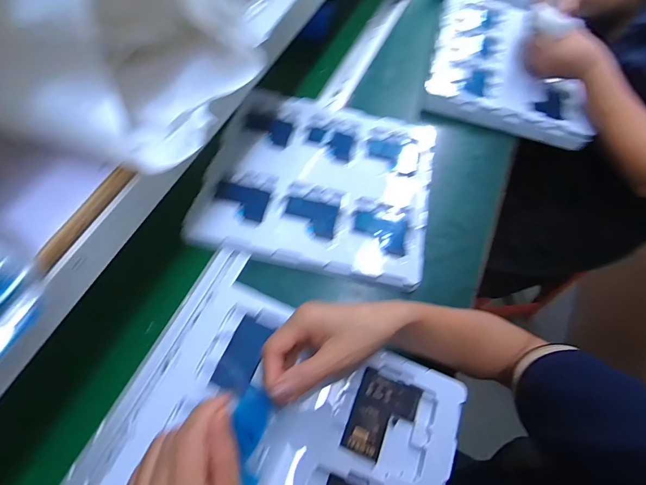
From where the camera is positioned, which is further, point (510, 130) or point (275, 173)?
point (510, 130)

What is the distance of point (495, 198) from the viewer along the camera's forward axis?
21.84 inches

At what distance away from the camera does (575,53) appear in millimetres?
569

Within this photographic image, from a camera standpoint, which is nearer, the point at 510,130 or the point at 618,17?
the point at 510,130

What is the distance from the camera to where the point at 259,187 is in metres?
0.517

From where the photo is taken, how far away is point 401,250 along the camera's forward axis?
0.491 m

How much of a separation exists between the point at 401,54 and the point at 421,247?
482 millimetres

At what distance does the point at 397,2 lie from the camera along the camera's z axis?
0.759 meters

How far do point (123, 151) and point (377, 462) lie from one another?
33.4 cm

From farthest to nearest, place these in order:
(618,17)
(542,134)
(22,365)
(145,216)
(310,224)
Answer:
(618,17) > (542,134) > (310,224) > (145,216) > (22,365)

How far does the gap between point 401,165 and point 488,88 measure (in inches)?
9.05

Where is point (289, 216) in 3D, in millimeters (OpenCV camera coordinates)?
(-47, -37, 502)

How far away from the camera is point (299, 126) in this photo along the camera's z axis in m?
0.568

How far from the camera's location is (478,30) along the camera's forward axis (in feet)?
2.279

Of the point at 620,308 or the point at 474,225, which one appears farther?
the point at 620,308

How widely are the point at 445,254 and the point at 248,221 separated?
275 mm

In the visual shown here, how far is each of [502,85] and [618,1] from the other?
311mm

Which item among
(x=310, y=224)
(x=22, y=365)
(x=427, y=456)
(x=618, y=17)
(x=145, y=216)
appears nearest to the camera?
(x=22, y=365)

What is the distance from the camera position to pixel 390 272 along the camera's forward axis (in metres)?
0.471

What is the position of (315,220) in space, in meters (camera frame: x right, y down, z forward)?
(-0.011, -0.031, 0.502)

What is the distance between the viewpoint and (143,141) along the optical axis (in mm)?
249

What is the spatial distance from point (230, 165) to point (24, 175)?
315 mm

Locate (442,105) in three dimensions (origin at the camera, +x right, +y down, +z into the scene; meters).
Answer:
(0.202, -0.233, 0.604)
